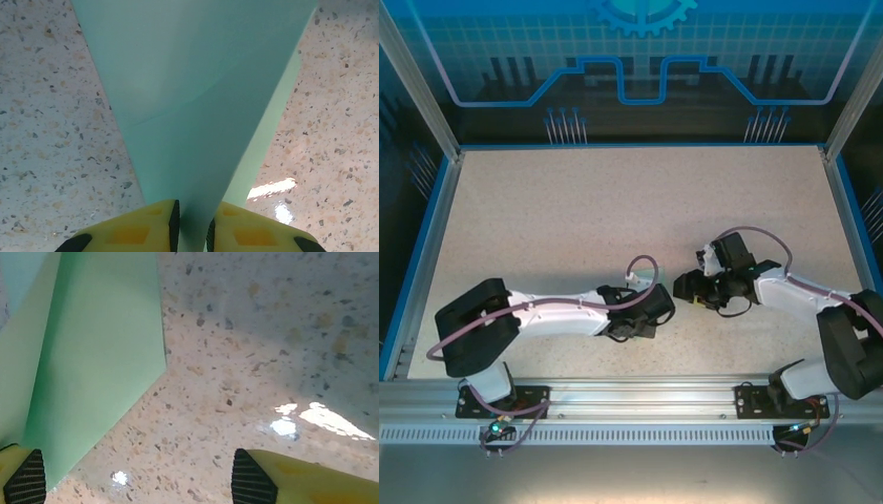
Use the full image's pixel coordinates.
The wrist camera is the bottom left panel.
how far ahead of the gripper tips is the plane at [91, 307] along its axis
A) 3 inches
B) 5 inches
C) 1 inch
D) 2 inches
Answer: A
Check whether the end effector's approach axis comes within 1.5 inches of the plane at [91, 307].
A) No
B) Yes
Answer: B
